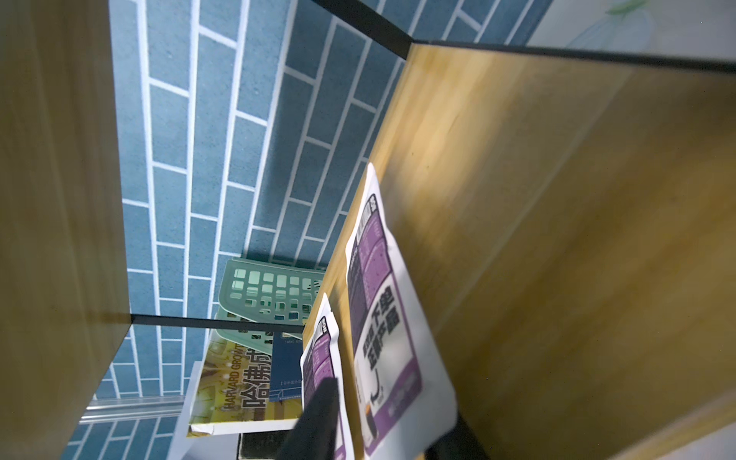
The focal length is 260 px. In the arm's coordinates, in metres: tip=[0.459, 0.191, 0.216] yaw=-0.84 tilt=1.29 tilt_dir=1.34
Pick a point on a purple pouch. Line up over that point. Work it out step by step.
Purple pouch: pixel (381, 331)
Spot straight below the gripper: (372, 384)
Error right in the picture ≈ 0.005 m
Error up in the picture ≈ 0.017 m
Picture right, in the arm's axes = (cos(yaw), sin(yaw)) = (cos(-0.84), sin(-0.84)) = (0.667, -0.745)
Picture up, in the arm's axes = (-sin(yaw), cos(yaw)) = (0.745, 0.667)
Move = error right × picture right + error up × picture up = 0.005 × (0.667, -0.745) + 0.017 × (0.745, 0.667) = (0.016, 0.008) m
Goal = tip + move = (0.459, 0.191) + (0.016, 0.008) = (0.475, 0.199) m
Distance to move = √(0.016² + 0.008²) = 0.018 m
Already lined up (within 0.02 m)? 0.018 < 0.02, so yes
